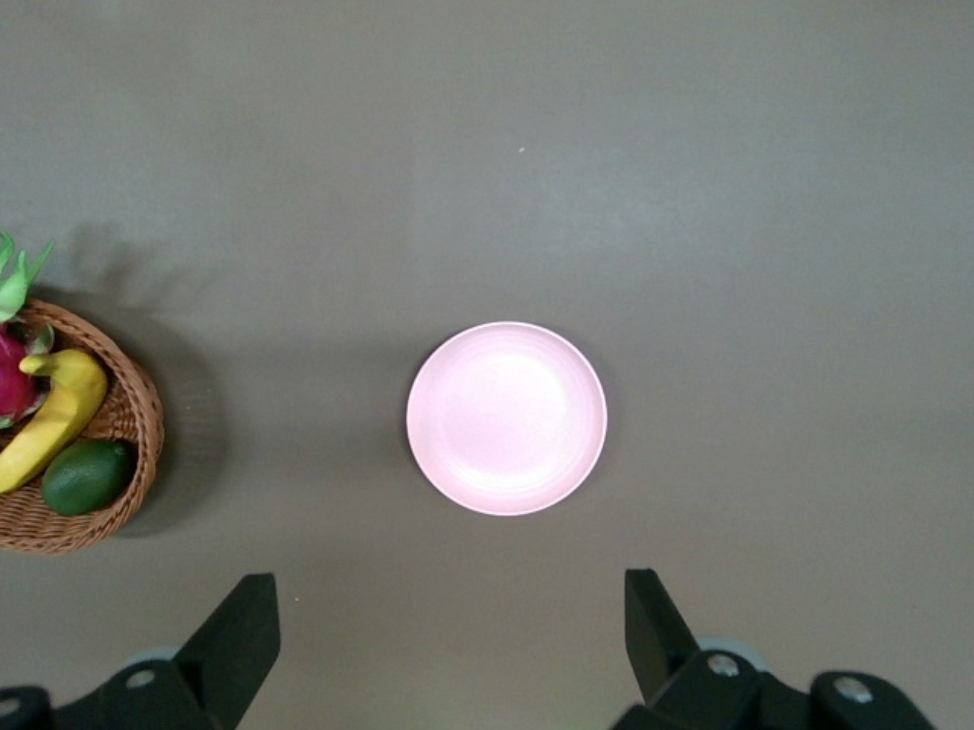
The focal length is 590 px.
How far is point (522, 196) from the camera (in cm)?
56.8
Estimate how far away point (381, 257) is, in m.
0.577
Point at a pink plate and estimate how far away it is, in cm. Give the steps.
Position in the image: (507, 418)
Endpoints: (405, 418), (606, 418)
Apparent size = 606 - 405 = 201 px
Real size ≈ 19.8 cm
Distance from the camera = focal length · real size / apparent size = 590 · 19.8 / 201 = 58.1 cm
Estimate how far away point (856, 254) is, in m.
0.573
